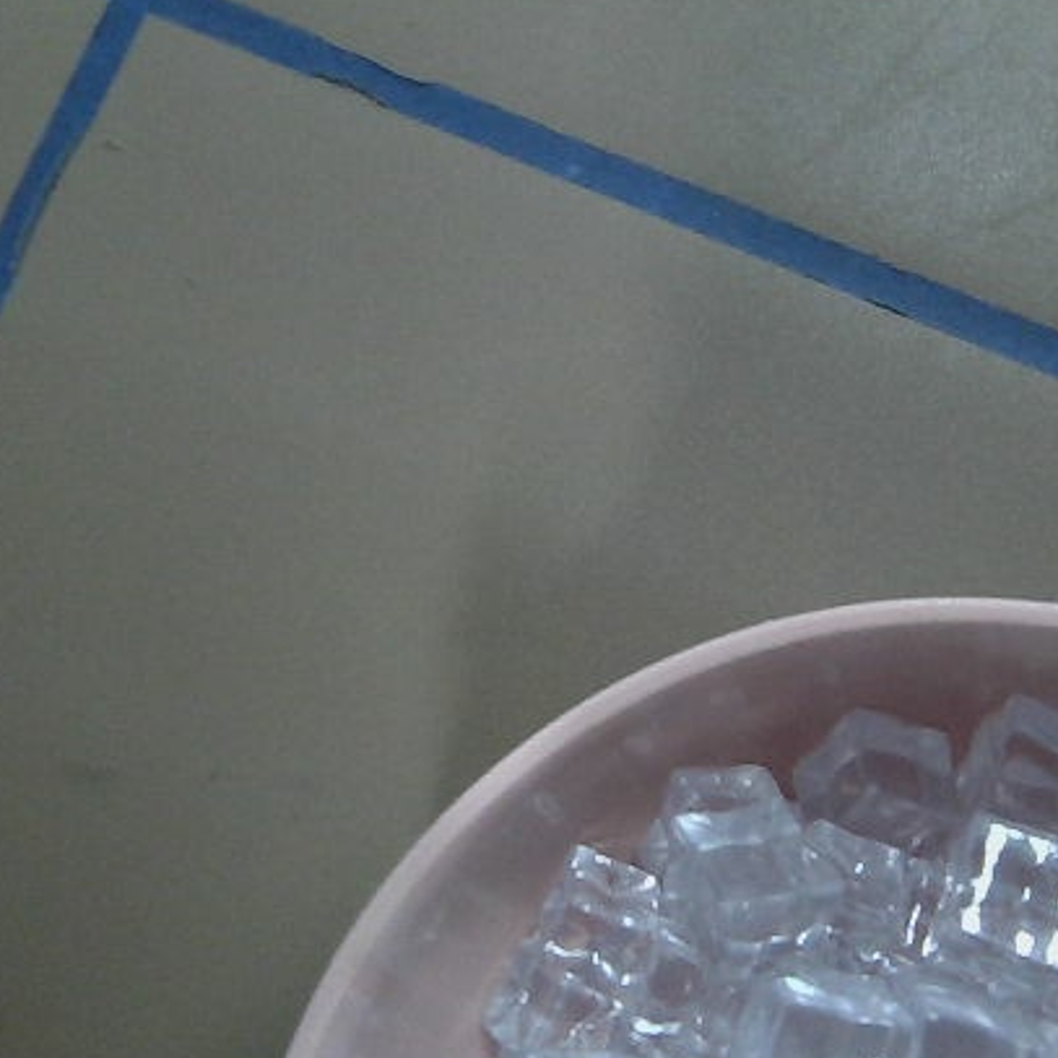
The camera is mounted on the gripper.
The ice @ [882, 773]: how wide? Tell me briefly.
Maybe 0.029m.
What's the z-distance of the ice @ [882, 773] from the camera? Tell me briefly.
The camera is 0.220m from the ice @ [882, 773].
